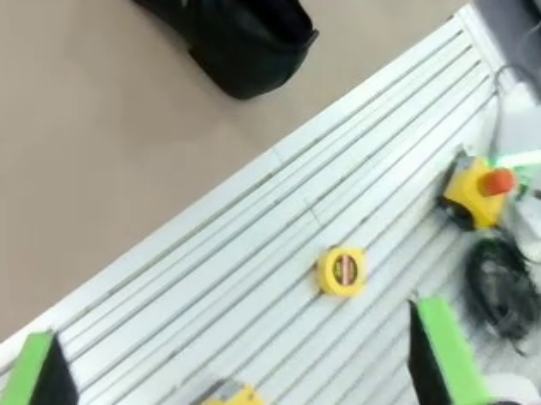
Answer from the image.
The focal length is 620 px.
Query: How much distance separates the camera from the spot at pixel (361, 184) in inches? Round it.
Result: 32 inches
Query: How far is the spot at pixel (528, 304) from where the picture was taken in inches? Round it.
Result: 36 inches
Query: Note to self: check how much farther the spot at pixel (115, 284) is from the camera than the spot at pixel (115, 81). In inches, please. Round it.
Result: 5 inches
